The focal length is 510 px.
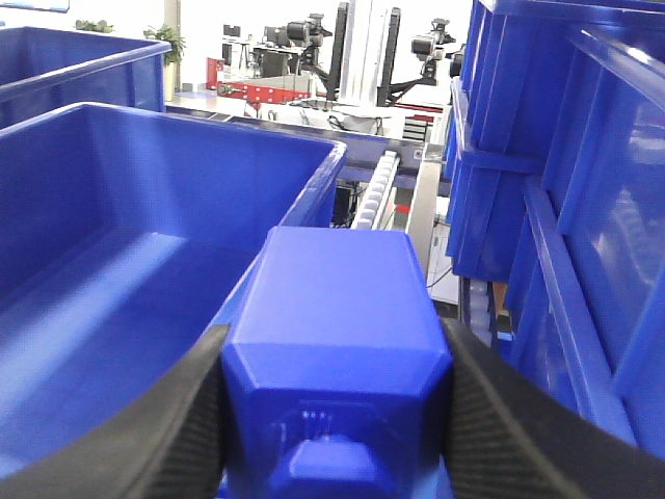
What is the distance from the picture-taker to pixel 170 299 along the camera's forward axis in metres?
0.578

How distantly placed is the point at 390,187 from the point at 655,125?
64.2cm

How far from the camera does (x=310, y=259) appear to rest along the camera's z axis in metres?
0.129

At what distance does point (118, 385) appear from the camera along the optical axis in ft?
1.515

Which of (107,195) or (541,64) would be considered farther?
(107,195)

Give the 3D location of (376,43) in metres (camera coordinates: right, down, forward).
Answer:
(0.208, -0.870, 2.350)

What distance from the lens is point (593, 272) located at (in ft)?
1.232

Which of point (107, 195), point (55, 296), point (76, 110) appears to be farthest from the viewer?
point (107, 195)

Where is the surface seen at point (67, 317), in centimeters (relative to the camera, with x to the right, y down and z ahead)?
(-27.3, 8.7, 53.8)

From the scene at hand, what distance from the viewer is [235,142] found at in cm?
62.0

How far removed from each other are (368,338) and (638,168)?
302mm

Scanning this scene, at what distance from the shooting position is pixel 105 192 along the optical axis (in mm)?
688

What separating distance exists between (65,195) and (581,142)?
0.565m

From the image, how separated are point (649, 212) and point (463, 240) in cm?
34.8

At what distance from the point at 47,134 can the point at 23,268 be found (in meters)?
0.153

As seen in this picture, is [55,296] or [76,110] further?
[76,110]

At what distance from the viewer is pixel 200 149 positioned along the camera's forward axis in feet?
2.081

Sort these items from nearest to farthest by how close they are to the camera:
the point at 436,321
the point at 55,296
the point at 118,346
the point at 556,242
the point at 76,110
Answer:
the point at 436,321, the point at 556,242, the point at 118,346, the point at 55,296, the point at 76,110

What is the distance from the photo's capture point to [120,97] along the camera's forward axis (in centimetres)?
93.8

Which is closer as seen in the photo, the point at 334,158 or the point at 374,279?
the point at 374,279

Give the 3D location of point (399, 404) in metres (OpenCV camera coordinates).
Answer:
(0.012, 0.029, 0.087)

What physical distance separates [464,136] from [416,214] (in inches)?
6.90

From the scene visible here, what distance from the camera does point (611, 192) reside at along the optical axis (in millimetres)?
364
